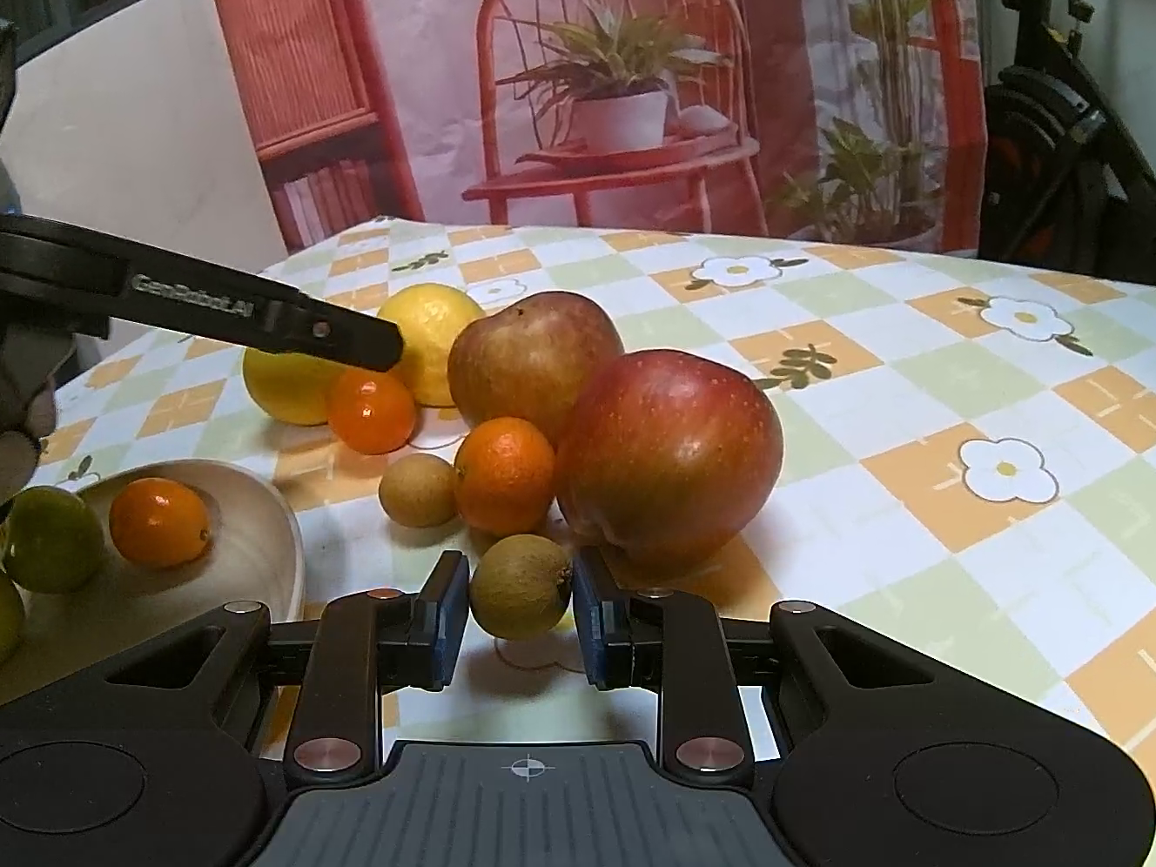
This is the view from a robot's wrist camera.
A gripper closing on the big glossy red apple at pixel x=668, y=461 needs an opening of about 5.9 centimeters.
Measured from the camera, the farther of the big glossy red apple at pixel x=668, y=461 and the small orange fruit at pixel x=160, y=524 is the small orange fruit.
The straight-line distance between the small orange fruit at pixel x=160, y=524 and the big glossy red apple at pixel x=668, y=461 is 17.9 centimeters.
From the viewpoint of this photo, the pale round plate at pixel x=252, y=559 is 21.7 centimeters away.
